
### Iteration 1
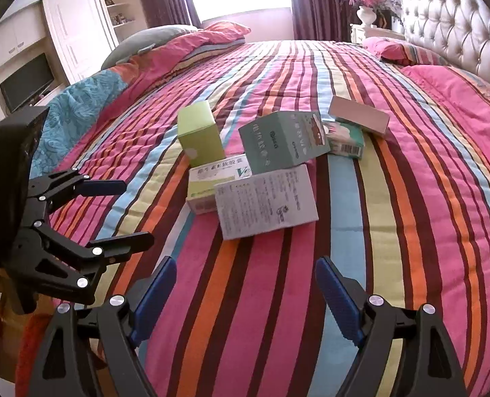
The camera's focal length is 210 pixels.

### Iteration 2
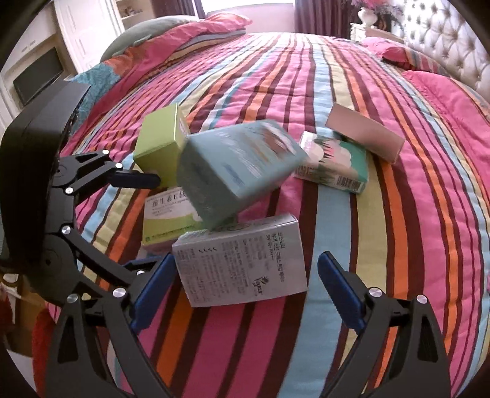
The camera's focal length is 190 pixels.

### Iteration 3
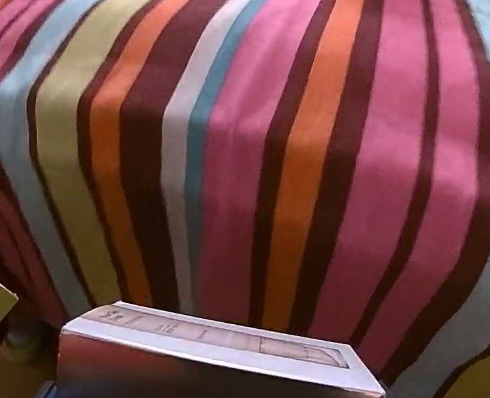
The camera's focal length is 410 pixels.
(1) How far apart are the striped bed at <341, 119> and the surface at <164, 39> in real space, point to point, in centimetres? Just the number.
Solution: 10.2
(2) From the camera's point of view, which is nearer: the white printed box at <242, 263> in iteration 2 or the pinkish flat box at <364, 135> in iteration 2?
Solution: white printed box
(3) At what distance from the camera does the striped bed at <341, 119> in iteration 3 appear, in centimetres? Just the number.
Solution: 16.7
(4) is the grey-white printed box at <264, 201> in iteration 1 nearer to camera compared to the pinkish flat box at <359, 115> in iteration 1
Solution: yes
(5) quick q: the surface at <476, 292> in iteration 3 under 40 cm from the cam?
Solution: yes
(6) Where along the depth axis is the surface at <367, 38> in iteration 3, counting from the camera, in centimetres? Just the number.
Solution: 19.5
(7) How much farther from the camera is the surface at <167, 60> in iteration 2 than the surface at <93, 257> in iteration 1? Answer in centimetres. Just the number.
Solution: 42.5
